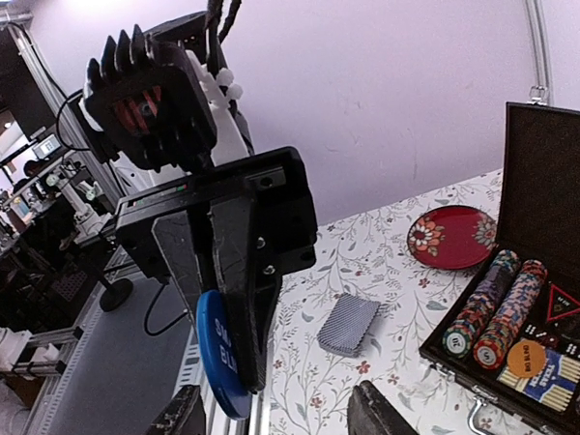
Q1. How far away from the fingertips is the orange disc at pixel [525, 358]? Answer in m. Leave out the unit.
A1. 0.346

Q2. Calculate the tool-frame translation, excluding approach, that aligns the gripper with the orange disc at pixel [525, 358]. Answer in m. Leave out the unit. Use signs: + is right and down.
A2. (0.281, 0.159)

